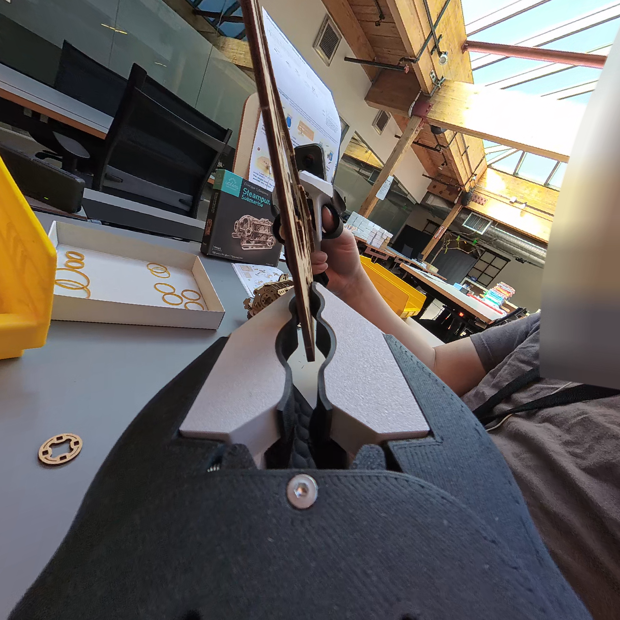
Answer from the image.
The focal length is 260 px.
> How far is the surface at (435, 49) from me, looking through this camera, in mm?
3829
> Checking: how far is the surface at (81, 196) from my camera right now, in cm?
43.2
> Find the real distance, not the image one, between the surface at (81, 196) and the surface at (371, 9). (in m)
5.442
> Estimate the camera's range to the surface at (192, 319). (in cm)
33.6
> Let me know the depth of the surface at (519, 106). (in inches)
146.3
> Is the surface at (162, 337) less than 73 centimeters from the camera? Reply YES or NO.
YES
